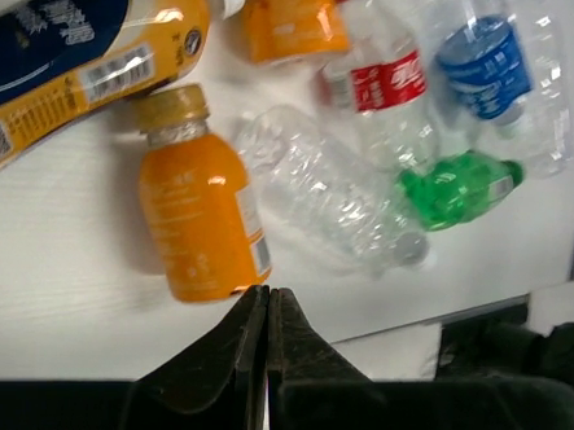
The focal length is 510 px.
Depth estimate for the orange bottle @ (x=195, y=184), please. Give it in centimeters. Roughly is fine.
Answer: 27 cm
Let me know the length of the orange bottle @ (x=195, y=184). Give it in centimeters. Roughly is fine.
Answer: 11 cm
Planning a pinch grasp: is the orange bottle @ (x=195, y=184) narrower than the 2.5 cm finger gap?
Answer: No
